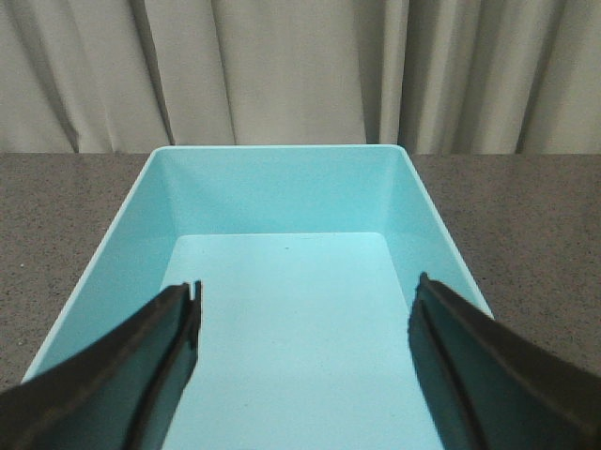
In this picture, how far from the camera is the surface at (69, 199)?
552 mm

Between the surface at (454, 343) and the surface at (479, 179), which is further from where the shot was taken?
the surface at (479, 179)

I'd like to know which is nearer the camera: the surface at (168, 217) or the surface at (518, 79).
the surface at (168, 217)

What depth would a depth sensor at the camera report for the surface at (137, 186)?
375 mm

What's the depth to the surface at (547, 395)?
65 mm

